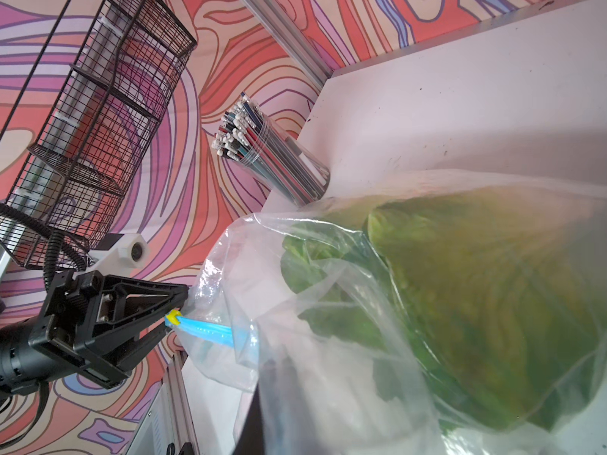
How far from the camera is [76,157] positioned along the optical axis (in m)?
0.382

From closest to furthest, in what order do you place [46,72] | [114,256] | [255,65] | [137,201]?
[114,256], [46,72], [137,201], [255,65]

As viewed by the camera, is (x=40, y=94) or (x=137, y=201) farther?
(x=137, y=201)

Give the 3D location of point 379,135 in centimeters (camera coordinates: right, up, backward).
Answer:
(11.4, 13.2, -40.6)

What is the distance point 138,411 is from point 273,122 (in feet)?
2.257

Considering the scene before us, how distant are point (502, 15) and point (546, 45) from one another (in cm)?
10.7

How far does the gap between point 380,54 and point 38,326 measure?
0.614 meters

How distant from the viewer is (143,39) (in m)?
0.408

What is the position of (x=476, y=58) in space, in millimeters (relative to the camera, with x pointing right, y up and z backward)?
(213, 197, -340)

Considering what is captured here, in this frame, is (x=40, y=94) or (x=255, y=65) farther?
(x=255, y=65)

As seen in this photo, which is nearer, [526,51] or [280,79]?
[526,51]

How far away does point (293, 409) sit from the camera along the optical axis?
69 millimetres

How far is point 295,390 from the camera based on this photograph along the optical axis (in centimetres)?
7.6

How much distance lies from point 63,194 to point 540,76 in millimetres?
660

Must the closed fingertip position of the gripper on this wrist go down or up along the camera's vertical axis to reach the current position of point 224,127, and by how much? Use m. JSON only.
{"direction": "up", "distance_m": 0.178}

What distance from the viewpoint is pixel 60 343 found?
181 millimetres

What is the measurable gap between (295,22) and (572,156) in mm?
516

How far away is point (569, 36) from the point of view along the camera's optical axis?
0.908 ft

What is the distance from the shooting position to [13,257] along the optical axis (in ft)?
1.157

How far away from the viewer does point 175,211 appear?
1.713 ft

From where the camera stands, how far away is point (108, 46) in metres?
0.378

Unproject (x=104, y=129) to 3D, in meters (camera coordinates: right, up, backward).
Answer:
(-0.348, 0.160, -0.410)

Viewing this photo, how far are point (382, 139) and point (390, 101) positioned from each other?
0.069m

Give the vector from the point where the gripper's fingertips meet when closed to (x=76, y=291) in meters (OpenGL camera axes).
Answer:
(-0.192, -0.003, -0.111)

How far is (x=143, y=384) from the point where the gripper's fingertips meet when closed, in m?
0.667

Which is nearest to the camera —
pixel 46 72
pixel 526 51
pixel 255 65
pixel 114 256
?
pixel 114 256

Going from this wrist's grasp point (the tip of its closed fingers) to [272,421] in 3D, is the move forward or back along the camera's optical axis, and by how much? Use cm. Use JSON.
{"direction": "back", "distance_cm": 3.1}
